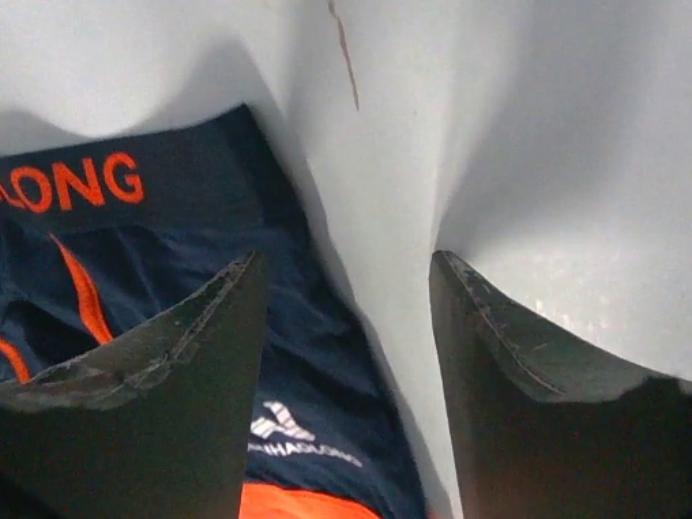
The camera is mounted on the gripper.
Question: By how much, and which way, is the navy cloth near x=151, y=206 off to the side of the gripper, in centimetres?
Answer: Left: 6.1 centimetres.

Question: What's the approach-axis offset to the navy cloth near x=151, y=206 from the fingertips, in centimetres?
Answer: 3.0 centimetres.

